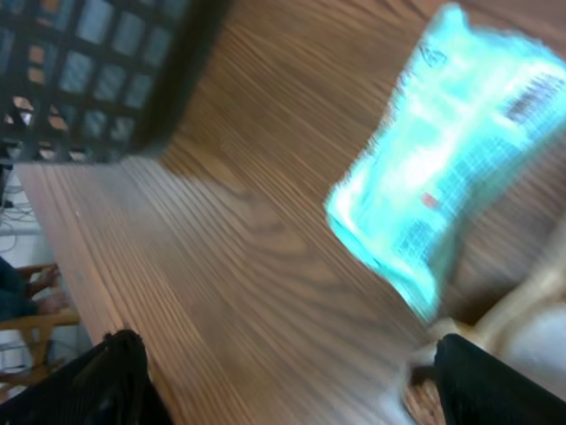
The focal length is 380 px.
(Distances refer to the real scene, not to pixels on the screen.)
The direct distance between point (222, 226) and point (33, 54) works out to 165 millimeters.
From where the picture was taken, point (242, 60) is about 298 millimeters away.
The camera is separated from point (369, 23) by 228 millimeters.
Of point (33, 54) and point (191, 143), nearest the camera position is point (33, 54).
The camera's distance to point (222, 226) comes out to 304 millimeters.
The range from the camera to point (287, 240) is 260 millimeters.
